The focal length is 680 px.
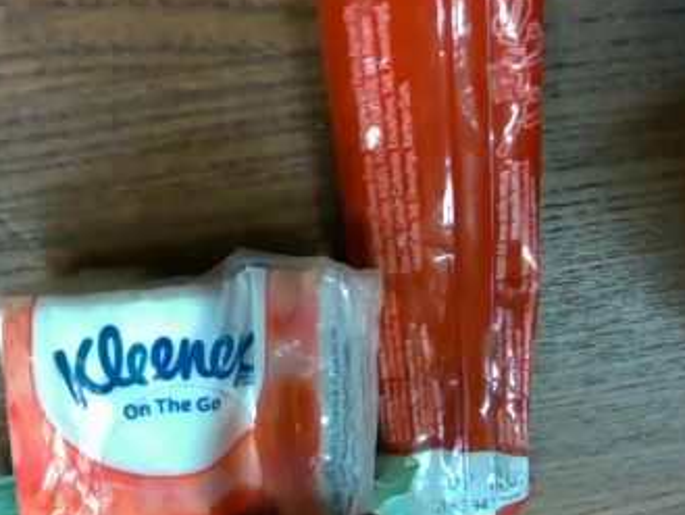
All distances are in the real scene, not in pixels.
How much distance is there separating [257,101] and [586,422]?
9.9 centimetres

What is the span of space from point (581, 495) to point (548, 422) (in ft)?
0.090

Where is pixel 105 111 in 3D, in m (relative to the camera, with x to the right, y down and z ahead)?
(-0.033, -0.020, 0.093)

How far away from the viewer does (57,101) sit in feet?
0.300

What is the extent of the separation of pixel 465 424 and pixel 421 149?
0.049 m

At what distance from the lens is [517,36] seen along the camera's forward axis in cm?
9.3

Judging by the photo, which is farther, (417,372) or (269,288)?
(417,372)

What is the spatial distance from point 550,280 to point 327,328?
5.6 centimetres

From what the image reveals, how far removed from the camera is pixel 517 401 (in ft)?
0.388

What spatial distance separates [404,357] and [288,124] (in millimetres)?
41

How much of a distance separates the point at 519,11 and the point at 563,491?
11.0 cm

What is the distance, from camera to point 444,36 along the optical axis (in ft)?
0.297

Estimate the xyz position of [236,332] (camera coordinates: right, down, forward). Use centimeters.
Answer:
(-1.4, 1.0, 8.6)

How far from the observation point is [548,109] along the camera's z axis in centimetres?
10.8

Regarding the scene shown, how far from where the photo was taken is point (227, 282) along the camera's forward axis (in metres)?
0.087

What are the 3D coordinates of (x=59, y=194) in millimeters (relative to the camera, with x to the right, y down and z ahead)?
(-42, -9, 97)

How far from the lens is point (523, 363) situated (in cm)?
11.6

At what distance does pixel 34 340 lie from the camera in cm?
8.4

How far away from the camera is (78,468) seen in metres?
0.087

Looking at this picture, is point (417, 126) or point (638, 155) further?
point (638, 155)
